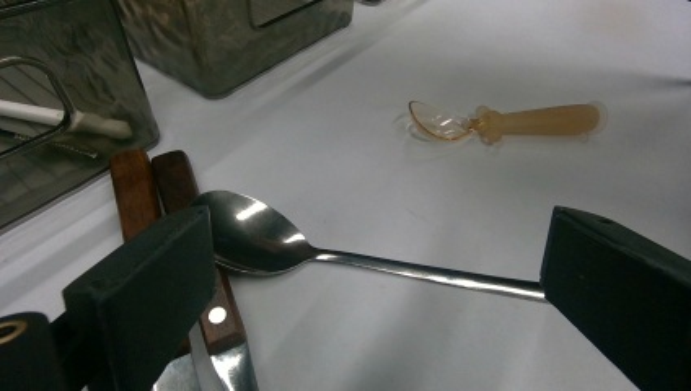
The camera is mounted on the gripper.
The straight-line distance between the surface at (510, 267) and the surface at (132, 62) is 190 mm.
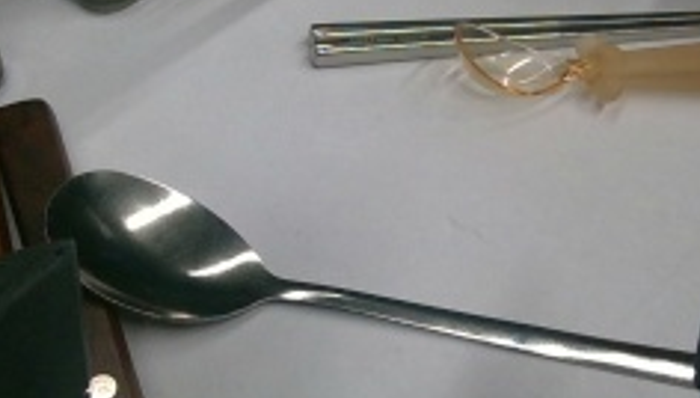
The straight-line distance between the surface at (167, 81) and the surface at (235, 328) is 87 mm.
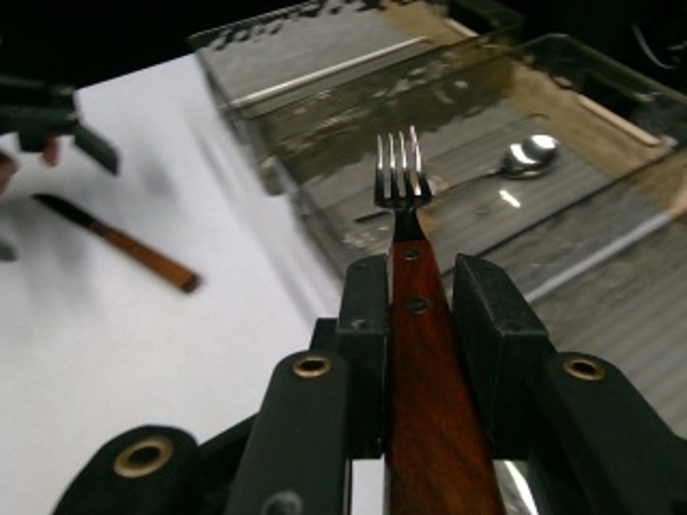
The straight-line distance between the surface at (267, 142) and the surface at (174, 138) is 158 mm.
